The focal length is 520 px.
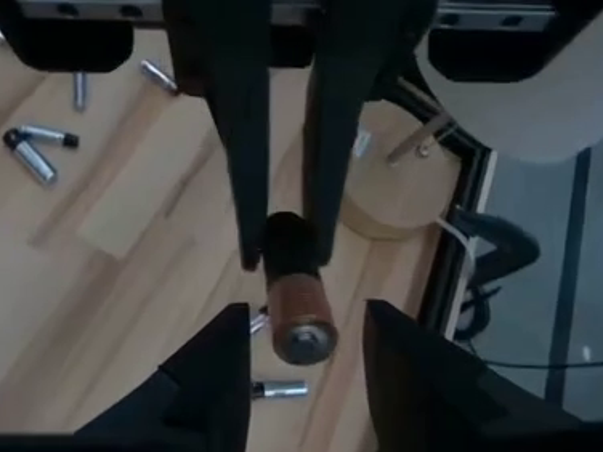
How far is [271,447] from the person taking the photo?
15.23 inches

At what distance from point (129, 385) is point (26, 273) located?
107mm

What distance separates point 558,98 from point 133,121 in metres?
0.313

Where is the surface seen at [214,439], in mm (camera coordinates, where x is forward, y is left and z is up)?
(64, 11, -27)

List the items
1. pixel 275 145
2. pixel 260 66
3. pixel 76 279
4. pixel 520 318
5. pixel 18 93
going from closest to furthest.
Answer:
pixel 260 66 < pixel 76 279 < pixel 18 93 < pixel 275 145 < pixel 520 318

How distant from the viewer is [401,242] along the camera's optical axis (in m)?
0.519

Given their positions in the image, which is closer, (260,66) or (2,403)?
(260,66)

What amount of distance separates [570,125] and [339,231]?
213mm

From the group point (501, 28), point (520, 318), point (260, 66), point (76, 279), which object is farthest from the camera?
point (520, 318)

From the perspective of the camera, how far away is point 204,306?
40.4cm

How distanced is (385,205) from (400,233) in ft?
0.097

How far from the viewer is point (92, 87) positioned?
16.88 inches

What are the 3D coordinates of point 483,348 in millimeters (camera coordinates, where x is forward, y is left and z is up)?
(1619, -536, -366)

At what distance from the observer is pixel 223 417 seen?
70mm

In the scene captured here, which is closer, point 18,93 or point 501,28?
point 501,28

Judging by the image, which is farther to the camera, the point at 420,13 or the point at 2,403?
the point at 2,403

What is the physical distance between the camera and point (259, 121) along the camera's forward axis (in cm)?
14.5

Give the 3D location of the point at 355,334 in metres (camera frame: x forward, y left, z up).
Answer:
(0.458, -0.045, -0.093)

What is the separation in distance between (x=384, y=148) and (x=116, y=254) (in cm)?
26.7

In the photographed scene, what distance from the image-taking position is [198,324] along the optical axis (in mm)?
396

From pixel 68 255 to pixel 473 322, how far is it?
145.5 centimetres

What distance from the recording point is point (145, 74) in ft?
1.499

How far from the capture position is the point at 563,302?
6.106 ft
